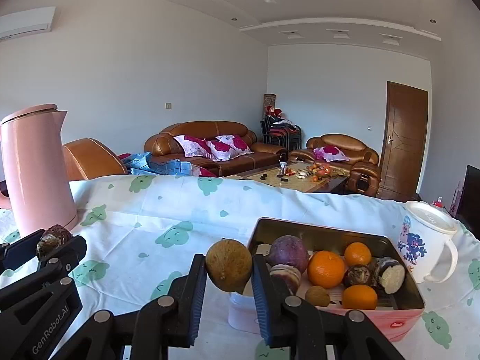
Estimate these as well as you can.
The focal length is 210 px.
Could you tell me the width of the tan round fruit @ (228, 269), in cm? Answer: 2.5 cm
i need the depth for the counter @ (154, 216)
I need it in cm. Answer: 35.4 cm
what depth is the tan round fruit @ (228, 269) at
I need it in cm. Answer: 10.6 cm
